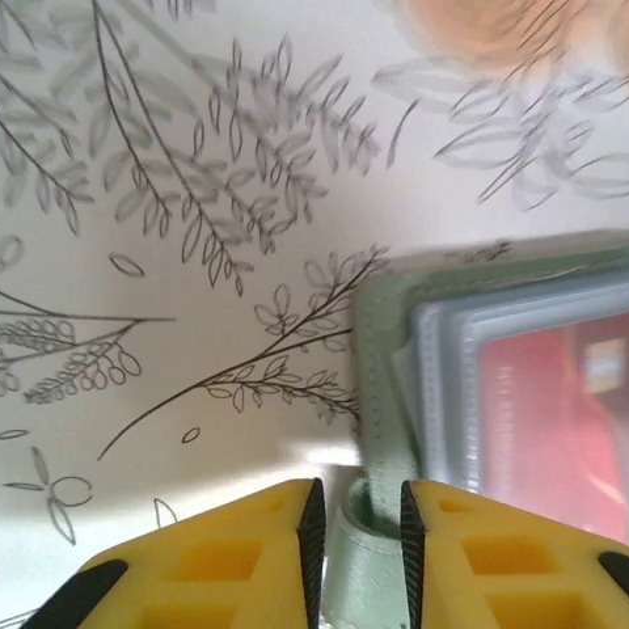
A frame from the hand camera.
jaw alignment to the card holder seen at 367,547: 0.0 inches right; 0.6 inches down
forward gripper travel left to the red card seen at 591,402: 0.6 inches
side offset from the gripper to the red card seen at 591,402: 1.8 inches right
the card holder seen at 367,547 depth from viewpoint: 4.0 inches
